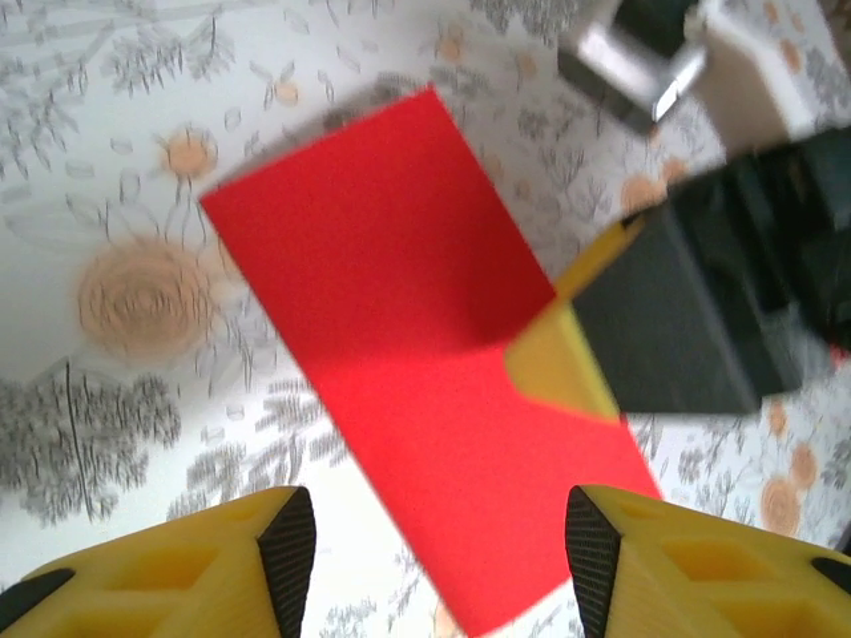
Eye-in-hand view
* **fingertip-to-red sheet seen at (399, 306) lateral offset:** 1.4 cm left
* **the red sheet seen at (399, 306) observed depth:** 20.1 cm
